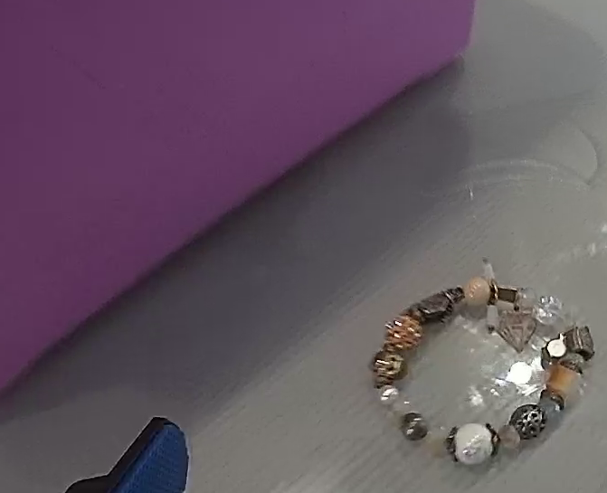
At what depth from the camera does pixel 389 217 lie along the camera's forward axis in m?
0.204

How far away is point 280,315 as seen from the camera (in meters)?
0.187

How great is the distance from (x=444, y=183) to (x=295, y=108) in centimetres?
6.5

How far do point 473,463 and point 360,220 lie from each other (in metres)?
0.098

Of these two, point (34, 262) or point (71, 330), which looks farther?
point (71, 330)

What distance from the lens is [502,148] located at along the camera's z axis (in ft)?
0.711

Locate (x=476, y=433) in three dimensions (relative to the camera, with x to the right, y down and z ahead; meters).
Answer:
(0.045, 0.051, 0.139)

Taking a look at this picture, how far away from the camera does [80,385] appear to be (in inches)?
7.24

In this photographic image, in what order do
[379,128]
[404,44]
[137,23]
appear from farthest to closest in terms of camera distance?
[379,128]
[404,44]
[137,23]

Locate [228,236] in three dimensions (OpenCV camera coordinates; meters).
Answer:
(-0.029, -0.004, 0.212)

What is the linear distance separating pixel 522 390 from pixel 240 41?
135mm

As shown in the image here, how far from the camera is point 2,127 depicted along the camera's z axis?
123mm

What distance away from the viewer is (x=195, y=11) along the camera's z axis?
5.52 inches

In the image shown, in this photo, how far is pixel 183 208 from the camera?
18.8 cm

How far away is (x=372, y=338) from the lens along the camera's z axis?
175mm

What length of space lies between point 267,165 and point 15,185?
95 mm

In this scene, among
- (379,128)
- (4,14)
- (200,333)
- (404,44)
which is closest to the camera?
(4,14)

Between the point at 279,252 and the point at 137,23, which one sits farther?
the point at 279,252

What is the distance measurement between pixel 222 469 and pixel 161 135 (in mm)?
101

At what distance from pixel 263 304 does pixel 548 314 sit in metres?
0.095

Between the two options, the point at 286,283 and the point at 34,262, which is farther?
the point at 286,283

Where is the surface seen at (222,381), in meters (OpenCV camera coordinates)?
(-0.027, 0.043, 0.175)

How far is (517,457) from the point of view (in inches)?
5.60
